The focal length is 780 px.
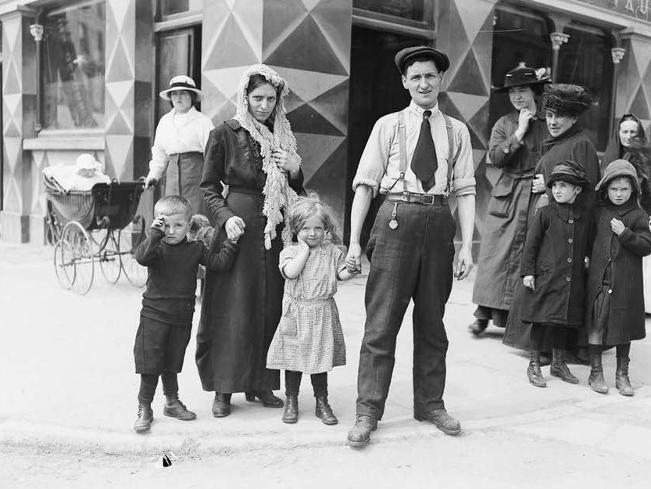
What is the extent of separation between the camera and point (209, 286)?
4497 millimetres

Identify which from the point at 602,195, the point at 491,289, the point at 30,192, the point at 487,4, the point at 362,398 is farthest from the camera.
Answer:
the point at 30,192

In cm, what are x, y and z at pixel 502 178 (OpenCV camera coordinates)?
(149, -55, 655)

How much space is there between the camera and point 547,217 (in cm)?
536

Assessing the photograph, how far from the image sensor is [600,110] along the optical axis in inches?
509

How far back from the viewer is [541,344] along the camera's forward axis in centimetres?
545

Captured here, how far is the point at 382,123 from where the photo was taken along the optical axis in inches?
169

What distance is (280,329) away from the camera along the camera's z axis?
170 inches

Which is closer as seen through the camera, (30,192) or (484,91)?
(484,91)

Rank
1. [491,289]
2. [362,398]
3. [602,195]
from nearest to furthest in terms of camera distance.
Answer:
[362,398] < [602,195] < [491,289]

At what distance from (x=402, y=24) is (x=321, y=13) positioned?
4.83 ft

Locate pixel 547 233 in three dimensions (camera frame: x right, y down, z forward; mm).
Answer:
(1536, -76, 5361)

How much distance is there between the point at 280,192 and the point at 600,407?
244 cm

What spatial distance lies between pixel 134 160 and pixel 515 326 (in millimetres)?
6197

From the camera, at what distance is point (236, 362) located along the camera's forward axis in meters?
4.43

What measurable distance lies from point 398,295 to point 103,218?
15.9ft

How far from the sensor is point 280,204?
4.48 metres

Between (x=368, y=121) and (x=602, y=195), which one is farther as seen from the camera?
(x=368, y=121)

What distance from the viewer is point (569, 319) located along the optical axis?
532 centimetres

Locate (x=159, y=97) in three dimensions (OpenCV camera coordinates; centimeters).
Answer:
(-219, -194, 1028)

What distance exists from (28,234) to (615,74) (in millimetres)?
10079

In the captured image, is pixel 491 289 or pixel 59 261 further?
pixel 59 261

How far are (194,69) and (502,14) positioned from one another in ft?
14.6
